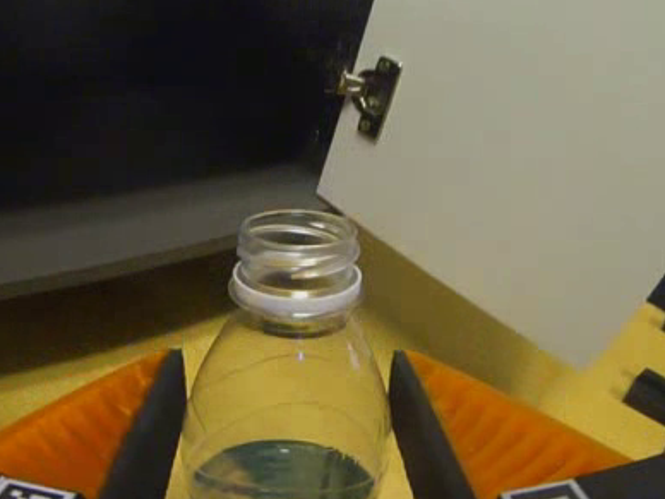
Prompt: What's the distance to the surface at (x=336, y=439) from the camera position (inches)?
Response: 5in.

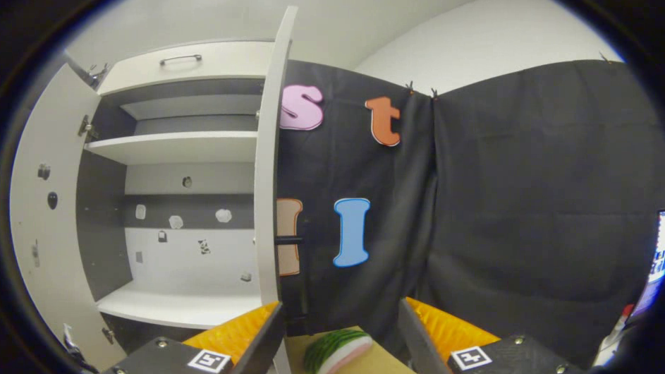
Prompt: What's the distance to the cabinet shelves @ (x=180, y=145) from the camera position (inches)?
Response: 17in.

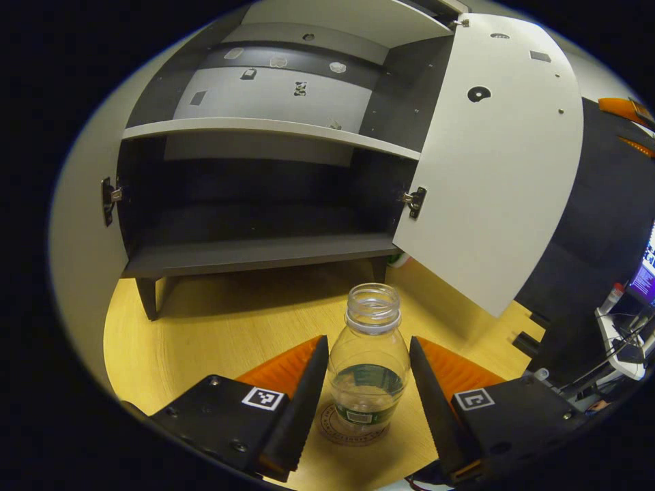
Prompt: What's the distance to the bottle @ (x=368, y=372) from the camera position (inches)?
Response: 4in.

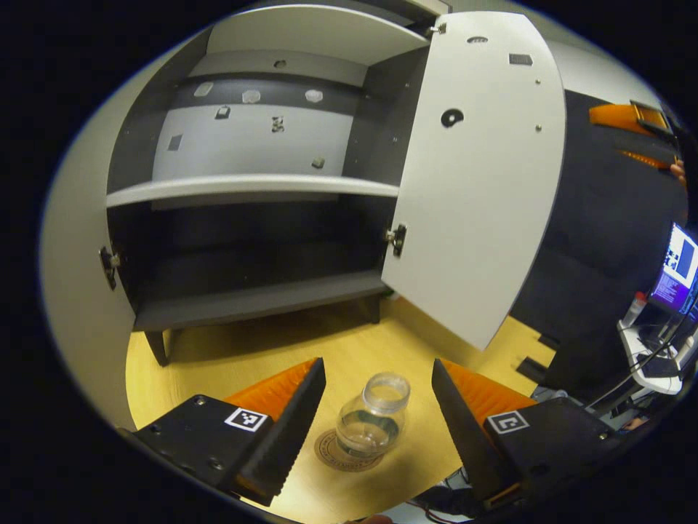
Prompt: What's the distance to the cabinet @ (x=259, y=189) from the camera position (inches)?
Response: 10in.

